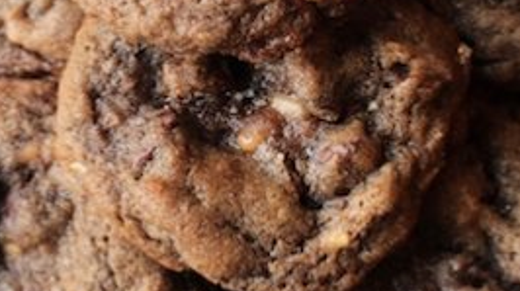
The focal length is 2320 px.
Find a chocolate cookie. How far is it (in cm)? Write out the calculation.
Location: (264, 147)
Edges: (65, 170), (448, 127)
Apparent size = sqrt((448 - 65)**2 + (170 - 127)**2) = 385 px
Physical size ~ 6.7 cm
Depth = focal length * physical size / apparent size = 2320 * 6.7 / 385 = 40.4 cm
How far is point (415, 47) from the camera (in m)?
0.41
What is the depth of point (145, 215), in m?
0.40
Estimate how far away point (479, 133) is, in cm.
43.7
